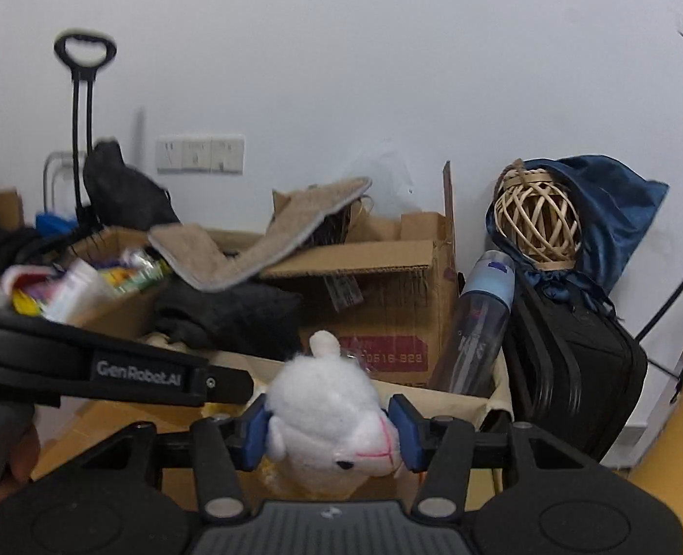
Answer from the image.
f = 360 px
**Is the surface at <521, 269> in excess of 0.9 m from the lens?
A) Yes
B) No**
B)

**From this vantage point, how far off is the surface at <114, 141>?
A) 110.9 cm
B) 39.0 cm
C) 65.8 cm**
C)

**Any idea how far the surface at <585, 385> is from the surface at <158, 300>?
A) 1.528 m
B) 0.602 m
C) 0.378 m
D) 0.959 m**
B)

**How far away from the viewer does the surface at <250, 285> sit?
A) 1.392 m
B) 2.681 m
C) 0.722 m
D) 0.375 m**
D)

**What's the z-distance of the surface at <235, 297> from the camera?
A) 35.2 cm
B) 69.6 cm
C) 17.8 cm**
A)

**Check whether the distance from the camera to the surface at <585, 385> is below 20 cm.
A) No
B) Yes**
A)

